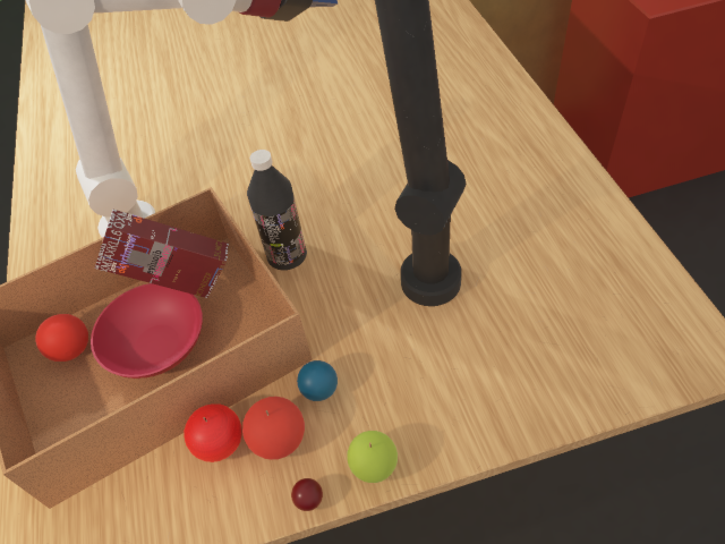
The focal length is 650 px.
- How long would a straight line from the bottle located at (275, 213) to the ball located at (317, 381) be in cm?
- Approx. 26.1 cm
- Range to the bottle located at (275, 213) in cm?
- Approx. 97.2 cm
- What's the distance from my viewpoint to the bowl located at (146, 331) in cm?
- Approx. 101.4 cm
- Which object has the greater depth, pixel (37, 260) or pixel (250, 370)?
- Pixel (37, 260)
